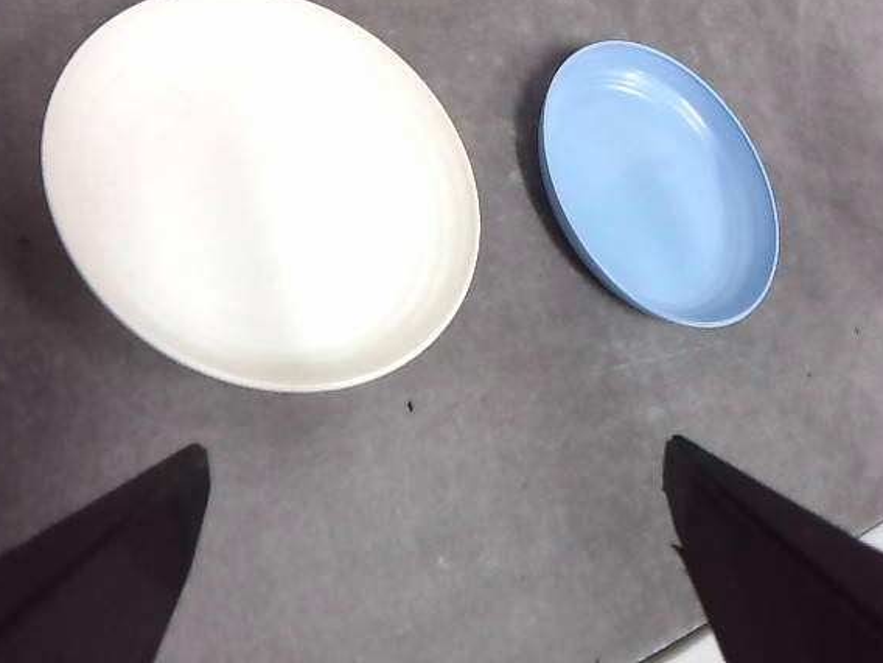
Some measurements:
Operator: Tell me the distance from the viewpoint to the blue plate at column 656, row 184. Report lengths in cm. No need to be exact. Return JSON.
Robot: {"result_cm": 48}
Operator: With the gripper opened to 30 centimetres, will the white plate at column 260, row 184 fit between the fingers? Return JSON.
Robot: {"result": true}
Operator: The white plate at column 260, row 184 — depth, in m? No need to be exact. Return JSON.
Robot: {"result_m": 0.35}
